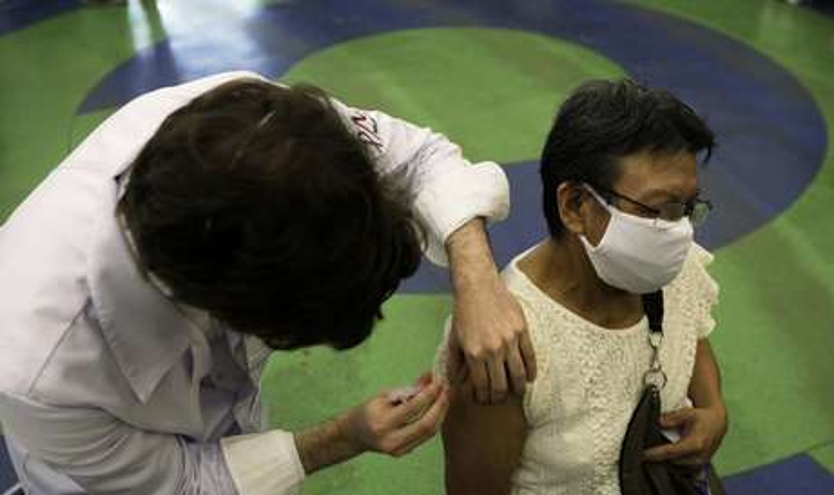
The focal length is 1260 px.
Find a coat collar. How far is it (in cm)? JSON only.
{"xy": [133, 307], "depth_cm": 114.1}
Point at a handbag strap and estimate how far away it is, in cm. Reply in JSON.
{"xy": [655, 338], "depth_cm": 143.4}
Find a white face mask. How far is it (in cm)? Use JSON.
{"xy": [639, 251], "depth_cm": 136.4}
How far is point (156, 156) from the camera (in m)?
1.074
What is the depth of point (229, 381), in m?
1.347
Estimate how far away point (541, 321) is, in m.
1.373
